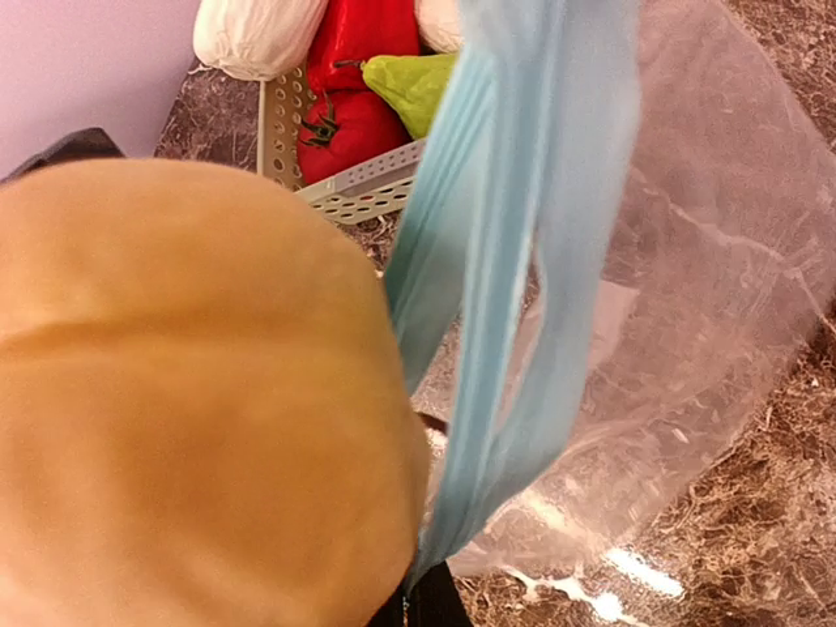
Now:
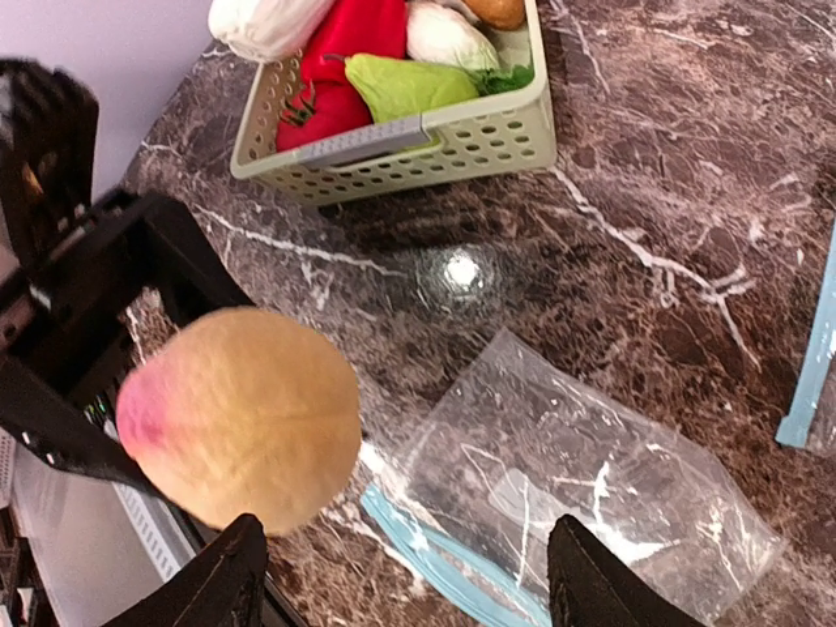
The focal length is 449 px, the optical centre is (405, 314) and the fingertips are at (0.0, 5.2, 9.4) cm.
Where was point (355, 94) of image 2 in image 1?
[380, 101]
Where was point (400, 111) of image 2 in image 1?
[434, 113]
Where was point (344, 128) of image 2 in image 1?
[379, 145]
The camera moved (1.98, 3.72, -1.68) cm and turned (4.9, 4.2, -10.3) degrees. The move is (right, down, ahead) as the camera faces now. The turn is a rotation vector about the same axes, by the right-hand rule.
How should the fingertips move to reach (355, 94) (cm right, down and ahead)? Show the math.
In image 1: (380, 101)
Lens distortion: too large to triangulate
Estimated depth ≈ 27.2 cm
Right of the camera ≈ -3.3 cm
Down from the camera ≈ -14.6 cm
From the fingertips = (right, down, depth) - fingertips = (-3.3, -14.6, 27.2) - (0.0, 5.2, 9.4) = (-3.3, -19.8, 17.8) cm
If I closed now, would that point be between the fingertips? no
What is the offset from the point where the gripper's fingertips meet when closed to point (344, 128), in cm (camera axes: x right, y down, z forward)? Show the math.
In image 1: (379, 145)
Lens distortion: too large to triangulate
Estimated depth ≈ 26.9 cm
Right of the camera ≈ -4.0 cm
Down from the camera ≈ -11.9 cm
From the fingertips = (right, down, depth) - fingertips = (-4.0, -11.9, 26.9) - (0.0, 5.2, 9.4) = (-4.0, -17.1, 17.5) cm
If I closed now, would that point be between the fingertips? no
